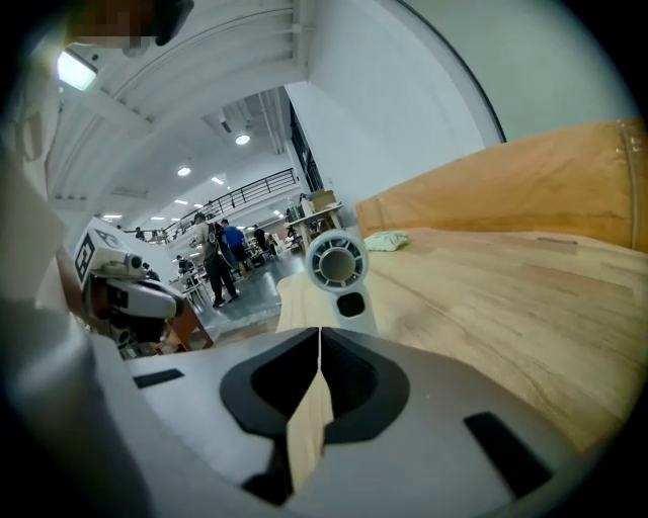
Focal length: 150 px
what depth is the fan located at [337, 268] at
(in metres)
0.142 metres

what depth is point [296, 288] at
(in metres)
0.564 metres

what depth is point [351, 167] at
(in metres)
1.369 metres

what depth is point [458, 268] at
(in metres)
0.288 metres

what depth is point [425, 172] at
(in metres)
0.586 metres

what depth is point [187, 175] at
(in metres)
4.032 metres

